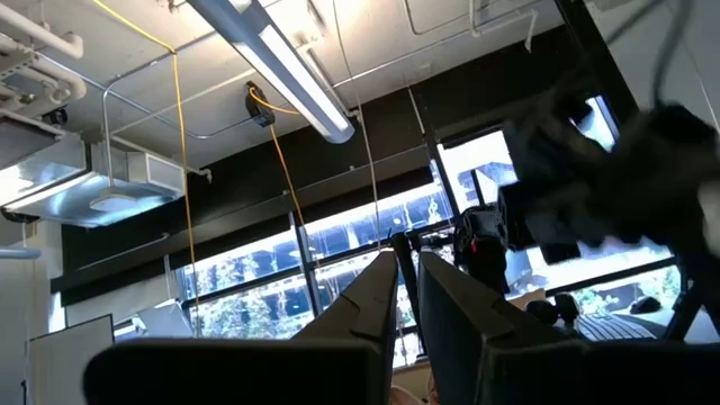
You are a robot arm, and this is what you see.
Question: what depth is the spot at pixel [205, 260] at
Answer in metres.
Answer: 3.63

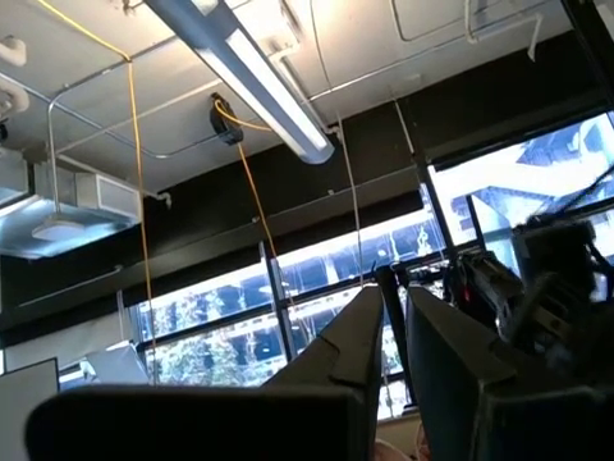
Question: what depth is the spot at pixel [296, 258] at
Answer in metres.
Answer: 3.47

